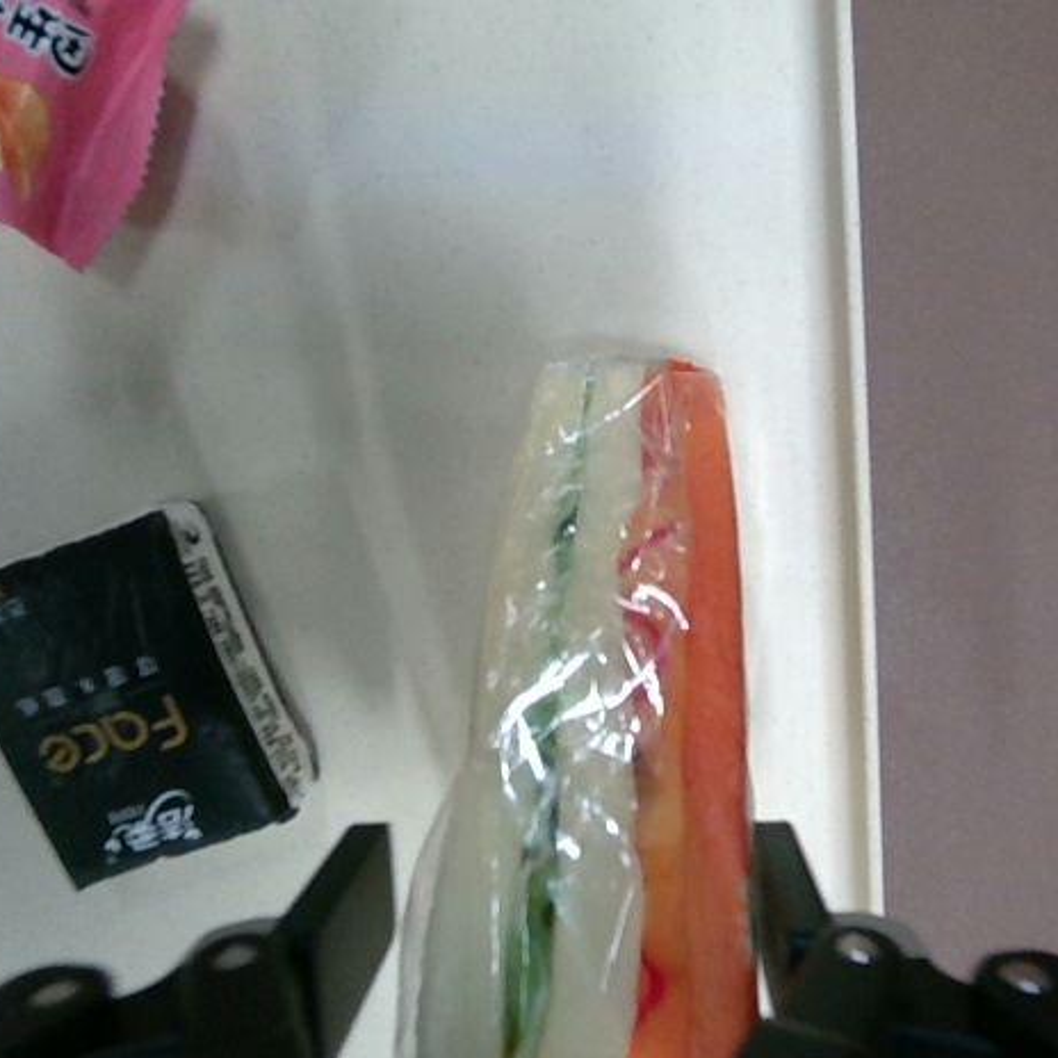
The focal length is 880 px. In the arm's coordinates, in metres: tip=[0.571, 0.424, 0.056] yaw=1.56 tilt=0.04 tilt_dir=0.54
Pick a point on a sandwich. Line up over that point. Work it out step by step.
Sandwich: at (600, 755)
Spot straight below the gripper: (577, 850)
Gap right in the picture ≈ 0.005 m
Gap up in the picture ≈ 0.023 m
Picture right, in the arm's axes = (cos(yaw), sin(yaw)) = (cos(1.56), sin(1.56)) = (0.011, 1.000)
Picture up, in the arm's axes = (-sin(yaw), cos(yaw)) = (-1.000, 0.011)
Move = gap right × picture right + gap up × picture up = 0.005 × (0.011, 1.000) + 0.023 × (-1.000, 0.011) = (-0.023, 0.005) m
Goal = tip + move = (0.571, 0.424) + (-0.023, 0.005) = (0.548, 0.429) m
Length of the move = √((-0.023)² + 0.005²) = 0.024 m
Lined up to begin with (within 0.02 m)? 0.024 ≥ 0.02, so no
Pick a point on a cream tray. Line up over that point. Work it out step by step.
Cream tray: at (416, 343)
Spot straight below the gripper: (577, 850)
Gap right in the picture ≈ -0.037 m
Gap up in the picture ≈ 0.093 m
Picture right, in the arm's axes = (cos(yaw), sin(yaw)) = (cos(1.56), sin(1.56)) = (0.011, 1.000)
Picture up, in the arm's axes = (-sin(yaw), cos(yaw)) = (-1.000, 0.011)
Move = gap right × picture right + gap up × picture up = -0.037 × (0.011, 1.000) + 0.093 × (-1.000, 0.011) = (-0.093, -0.036) m
Goal = tip + move = (0.571, 0.424) + (-0.093, -0.036) = (0.478, 0.388) m
Length of the move = √((-0.093)² + (-0.036)²) = 0.100 m
Lined up to begin with (within 0.02 m)? 0.100 ≥ 0.02, so no
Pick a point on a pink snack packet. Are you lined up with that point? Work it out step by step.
Pink snack packet: at (55, 90)
Spot straight below the gripper: (577, 850)
Gap right in the picture ≈ -0.092 m
Gap up in the picture ≈ 0.137 m
Picture right, in the arm's axes = (cos(yaw), sin(yaw)) = (cos(1.56), sin(1.56)) = (0.011, 1.000)
Picture up, in the arm's axes = (-sin(yaw), cos(yaw)) = (-1.000, 0.011)
Move = gap right × picture right + gap up × picture up = -0.092 × (0.011, 1.000) + 0.137 × (-1.000, 0.011) = (-0.138, -0.090) m
Goal = tip + move = (0.571, 0.424) + (-0.138, -0.090) = (0.433, 0.334) m
Length of the move = √((-0.138)² + (-0.090)²) = 0.165 m
Lined up (within 0.02 m)? 0.165 ≥ 0.02, so no
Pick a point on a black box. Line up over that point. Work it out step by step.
Black box: at (121, 726)
Spot straight below the gripper: (577, 850)
Gap right in the picture ≈ -0.096 m
Gap up in the picture ≈ 0.014 m
Picture right, in the arm's axes = (cos(yaw), sin(yaw)) = (cos(1.56), sin(1.56)) = (0.011, 1.000)
Picture up, in the arm's axes = (-sin(yaw), cos(yaw)) = (-1.000, 0.011)
Move = gap right × picture right + gap up × picture up = -0.096 × (0.011, 1.000) + 0.014 × (-1.000, 0.011) = (-0.015, -0.096) m
Goal = tip + move = (0.571, 0.424) + (-0.015, -0.096) = (0.556, 0.328) m
Length of the move = √((-0.015)² + (-0.096)²) = 0.097 m
Lined up to begin with (within 0.02 m)? 0.097 ≥ 0.02, so no
